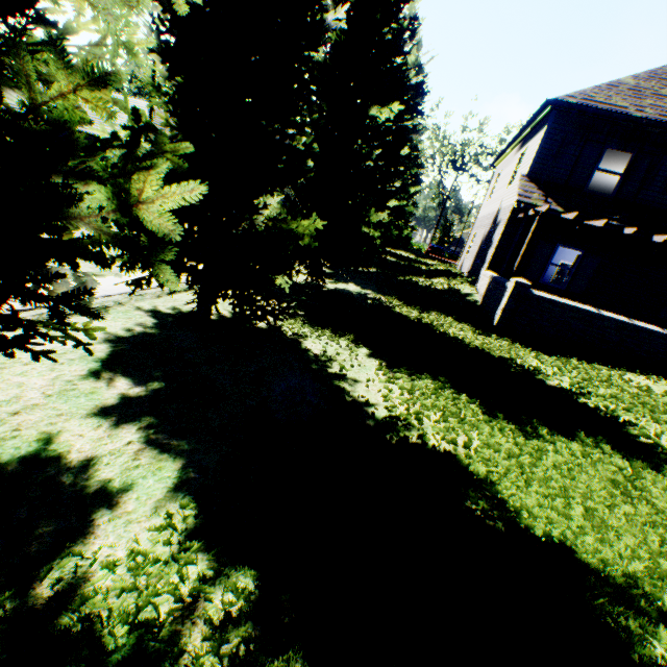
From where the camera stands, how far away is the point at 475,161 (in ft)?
170

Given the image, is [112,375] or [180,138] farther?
[180,138]

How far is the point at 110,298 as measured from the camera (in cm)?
657

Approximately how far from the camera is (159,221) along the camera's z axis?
2.09 meters

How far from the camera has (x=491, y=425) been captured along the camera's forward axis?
15.7ft

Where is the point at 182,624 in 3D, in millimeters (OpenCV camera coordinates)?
(-966, 1868, 2139)

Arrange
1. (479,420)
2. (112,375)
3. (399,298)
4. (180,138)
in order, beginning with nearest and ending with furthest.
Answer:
(112,375) < (479,420) < (180,138) < (399,298)

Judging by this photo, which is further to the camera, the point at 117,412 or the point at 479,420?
the point at 479,420

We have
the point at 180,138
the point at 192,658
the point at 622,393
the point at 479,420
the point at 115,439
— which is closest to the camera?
the point at 192,658

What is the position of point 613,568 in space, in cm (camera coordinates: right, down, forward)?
(234, 197, 279)

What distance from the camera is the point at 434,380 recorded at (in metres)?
6.13

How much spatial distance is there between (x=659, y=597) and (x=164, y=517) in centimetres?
399

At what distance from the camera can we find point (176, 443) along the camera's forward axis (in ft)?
12.0

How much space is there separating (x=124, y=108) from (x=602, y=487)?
637 centimetres

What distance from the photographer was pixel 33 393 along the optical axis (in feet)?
12.6

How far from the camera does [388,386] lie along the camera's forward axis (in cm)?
559

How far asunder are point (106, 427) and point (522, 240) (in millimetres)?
14621

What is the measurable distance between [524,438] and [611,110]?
13.1 metres

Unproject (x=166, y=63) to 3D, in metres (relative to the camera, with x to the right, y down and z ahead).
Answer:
(-2.46, -3.98, 4.91)

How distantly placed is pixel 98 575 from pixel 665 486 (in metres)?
5.76

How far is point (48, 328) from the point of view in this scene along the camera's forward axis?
3.57 meters

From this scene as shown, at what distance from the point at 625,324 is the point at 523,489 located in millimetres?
7917
